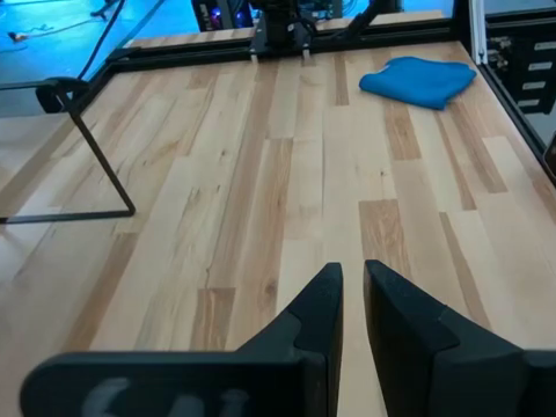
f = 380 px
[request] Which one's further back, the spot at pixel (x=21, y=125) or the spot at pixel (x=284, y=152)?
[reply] the spot at pixel (x=284, y=152)
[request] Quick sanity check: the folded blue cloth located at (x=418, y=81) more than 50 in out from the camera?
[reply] nope
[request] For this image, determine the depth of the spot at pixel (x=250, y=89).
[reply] 28 in
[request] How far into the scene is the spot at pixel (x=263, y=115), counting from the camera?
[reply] 25 in
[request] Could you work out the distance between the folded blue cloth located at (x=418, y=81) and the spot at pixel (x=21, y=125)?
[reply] 22 in
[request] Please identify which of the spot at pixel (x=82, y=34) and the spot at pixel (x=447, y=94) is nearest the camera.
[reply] the spot at pixel (x=447, y=94)
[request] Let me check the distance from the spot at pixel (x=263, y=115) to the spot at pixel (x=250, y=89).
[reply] 4 in
